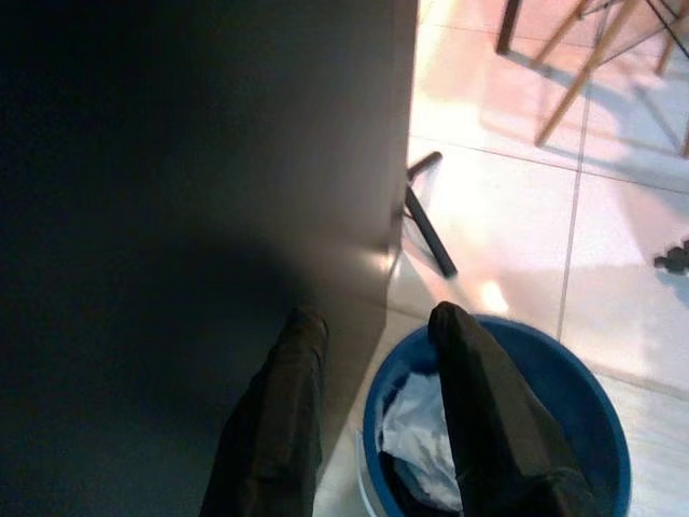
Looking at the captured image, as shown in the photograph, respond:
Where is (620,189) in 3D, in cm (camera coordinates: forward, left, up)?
(96.2, -60.4, 15.3)

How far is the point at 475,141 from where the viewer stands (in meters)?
1.060

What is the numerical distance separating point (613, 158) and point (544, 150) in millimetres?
155

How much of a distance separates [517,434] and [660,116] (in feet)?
4.338

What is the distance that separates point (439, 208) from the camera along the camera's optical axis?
0.954 metres

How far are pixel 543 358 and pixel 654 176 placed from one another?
696mm

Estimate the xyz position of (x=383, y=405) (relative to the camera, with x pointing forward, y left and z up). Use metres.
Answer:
(0.572, -0.047, -0.192)

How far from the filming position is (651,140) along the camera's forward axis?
40.92 inches

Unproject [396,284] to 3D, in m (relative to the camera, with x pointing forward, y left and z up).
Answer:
(0.864, -0.097, -0.053)

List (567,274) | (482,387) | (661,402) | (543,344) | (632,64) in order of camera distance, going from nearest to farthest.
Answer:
(482,387), (543,344), (661,402), (567,274), (632,64)

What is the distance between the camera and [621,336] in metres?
0.774

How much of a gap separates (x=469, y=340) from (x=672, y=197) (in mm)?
1110

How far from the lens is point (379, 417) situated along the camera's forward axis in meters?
0.533

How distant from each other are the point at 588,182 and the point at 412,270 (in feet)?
1.523

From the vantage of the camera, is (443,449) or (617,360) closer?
(443,449)

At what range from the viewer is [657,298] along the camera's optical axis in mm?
810

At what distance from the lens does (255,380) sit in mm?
80

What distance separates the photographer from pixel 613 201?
0.944m

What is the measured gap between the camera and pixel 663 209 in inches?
36.57

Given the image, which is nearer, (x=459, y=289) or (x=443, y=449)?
(x=443, y=449)

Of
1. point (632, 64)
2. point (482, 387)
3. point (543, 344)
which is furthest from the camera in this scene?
point (632, 64)

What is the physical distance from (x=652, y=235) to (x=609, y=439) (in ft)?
1.935

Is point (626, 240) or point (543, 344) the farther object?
point (626, 240)
